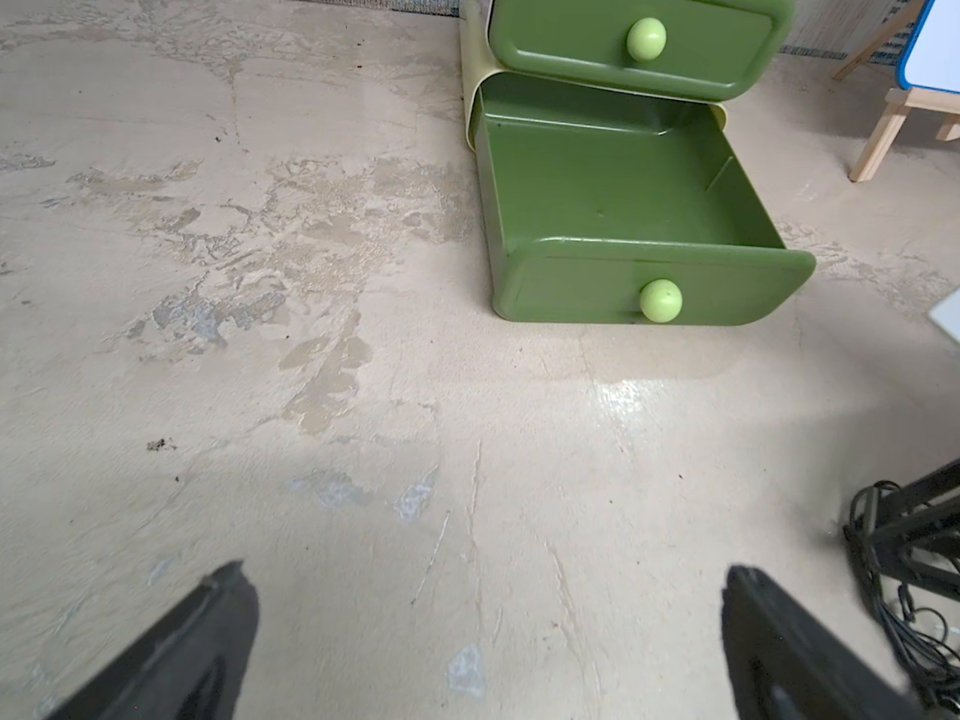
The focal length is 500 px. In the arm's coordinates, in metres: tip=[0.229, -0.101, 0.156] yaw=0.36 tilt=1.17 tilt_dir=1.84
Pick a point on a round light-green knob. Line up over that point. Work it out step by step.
Round light-green knob: at (660, 301)
Where the gripper would land: (420, 677)
Error right in the image ≈ 0.119 m
Error up in the image ≈ 0.166 m
Image right, in the arm's axes = (cos(yaw), sin(yaw)) = (cos(0.36), sin(0.36)) = (0.936, 0.352)
Image up, in the arm's axes = (-sin(yaw), cos(yaw)) = (-0.352, 0.936)
Move = error right · image right + error up · image up = 0.119 · (0.936, 0.352) + 0.166 · (-0.352, 0.936) = (0.053, 0.197) m
New position = tip + move = (0.229, -0.101) + (0.053, 0.197) = (0.282, 0.096) m
Length of the move = √(0.053² + 0.197²) = 0.204 m
Lined up before the move (within 0.02 m)? 0.204 ≥ 0.02, so no
